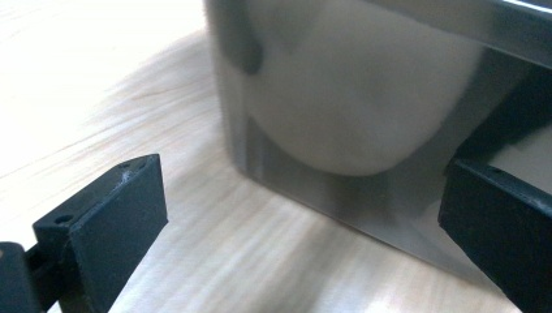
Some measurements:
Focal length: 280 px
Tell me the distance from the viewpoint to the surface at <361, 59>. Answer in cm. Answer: 8.5 cm.
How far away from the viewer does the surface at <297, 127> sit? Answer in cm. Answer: 11.9 cm.
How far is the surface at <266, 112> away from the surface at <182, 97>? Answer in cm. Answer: 10.6 cm.
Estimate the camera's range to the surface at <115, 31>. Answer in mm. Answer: 235 mm.
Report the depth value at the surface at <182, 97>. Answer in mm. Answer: 202 mm.
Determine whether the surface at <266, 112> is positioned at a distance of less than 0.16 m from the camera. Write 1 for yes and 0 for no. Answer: 1
